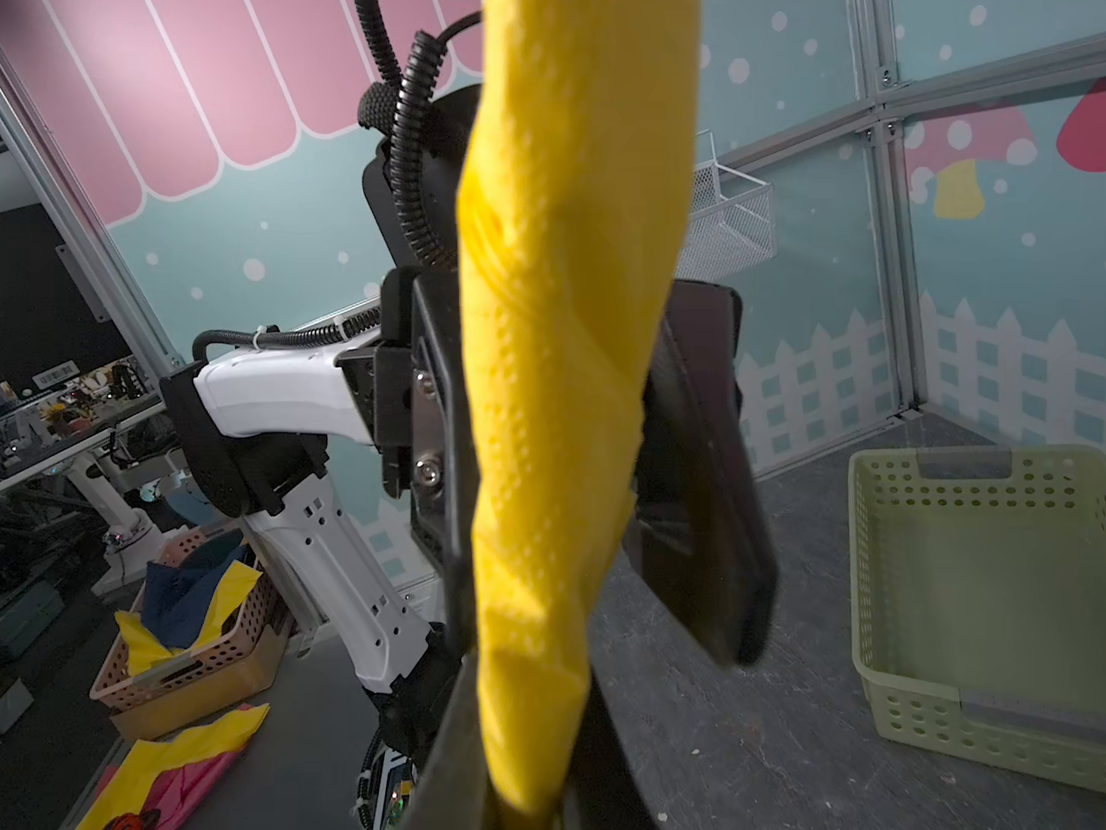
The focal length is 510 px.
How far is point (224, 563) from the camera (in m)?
0.861
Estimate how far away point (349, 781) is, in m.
0.565
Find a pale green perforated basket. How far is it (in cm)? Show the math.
Location: (1014, 605)
Edge pixels: (1059, 445), (1064, 782)
Size in pixels = √((1064 − 1059)² + (782 − 445)²) = 337 px
Real size ≈ 30.2 cm
Distance from the camera = focal length × real size ÷ size in pixels = 510 × 30.2 ÷ 337 = 45.7 cm
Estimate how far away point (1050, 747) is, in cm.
35.2
